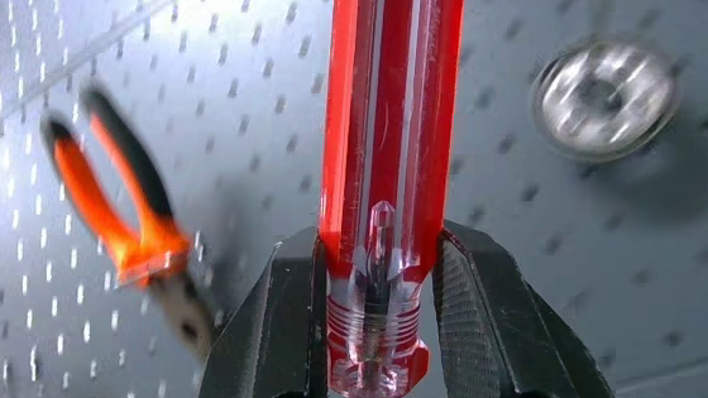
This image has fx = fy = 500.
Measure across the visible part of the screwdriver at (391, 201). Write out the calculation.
Real span ≈ 2.3 cm
Opposite edges: (321, 195), (443, 206)
Span in the image = √((443 − 321)² + (206 − 195)²) = 122 px
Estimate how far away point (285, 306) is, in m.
0.07
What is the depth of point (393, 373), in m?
0.10
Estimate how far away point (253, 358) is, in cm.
6.5
